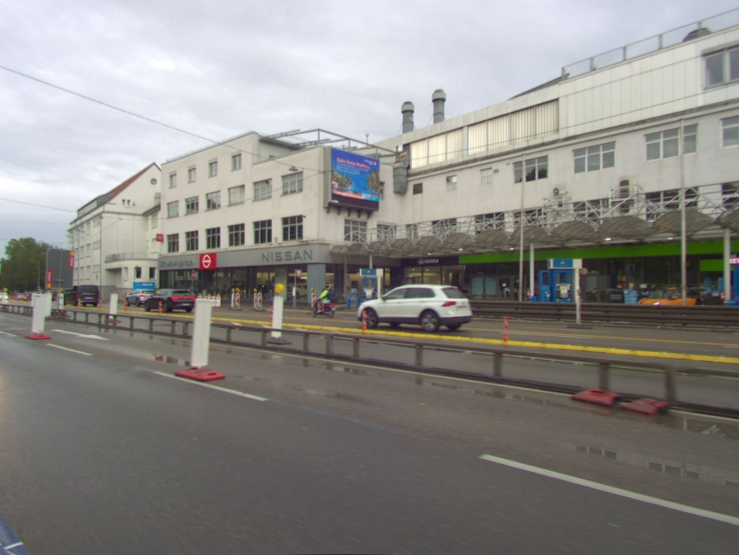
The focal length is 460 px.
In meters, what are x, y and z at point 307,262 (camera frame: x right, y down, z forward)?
(-5.41, -1.31, 39.77)

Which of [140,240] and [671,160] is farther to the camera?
[140,240]

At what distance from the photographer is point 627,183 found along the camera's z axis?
3238 cm

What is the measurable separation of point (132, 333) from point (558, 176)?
32236 mm

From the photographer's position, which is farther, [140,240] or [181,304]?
[140,240]

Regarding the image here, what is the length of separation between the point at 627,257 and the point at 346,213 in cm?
2214

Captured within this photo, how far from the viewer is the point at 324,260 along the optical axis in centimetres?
3950

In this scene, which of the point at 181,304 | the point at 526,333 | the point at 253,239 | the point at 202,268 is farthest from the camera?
the point at 202,268

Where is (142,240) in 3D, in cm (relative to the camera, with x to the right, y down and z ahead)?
(-3688, -575, 7255)

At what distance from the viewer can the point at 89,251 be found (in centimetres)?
7686

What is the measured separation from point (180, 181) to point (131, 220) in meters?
24.3

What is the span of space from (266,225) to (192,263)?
41.8 ft

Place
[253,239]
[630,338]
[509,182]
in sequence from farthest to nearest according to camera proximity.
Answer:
[253,239] → [509,182] → [630,338]

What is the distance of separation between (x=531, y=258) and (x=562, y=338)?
23.8m

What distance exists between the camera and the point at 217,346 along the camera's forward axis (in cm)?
1143

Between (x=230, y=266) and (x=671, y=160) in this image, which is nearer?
(x=671, y=160)

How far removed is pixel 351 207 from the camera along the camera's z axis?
41219 millimetres

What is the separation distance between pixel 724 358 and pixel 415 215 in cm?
3675

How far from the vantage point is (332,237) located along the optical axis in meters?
40.5

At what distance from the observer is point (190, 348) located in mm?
10906

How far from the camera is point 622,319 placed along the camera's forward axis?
20.3m

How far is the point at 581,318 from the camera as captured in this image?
69.7 ft

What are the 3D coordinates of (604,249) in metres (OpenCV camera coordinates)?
(16.41, -1.87, 33.39)
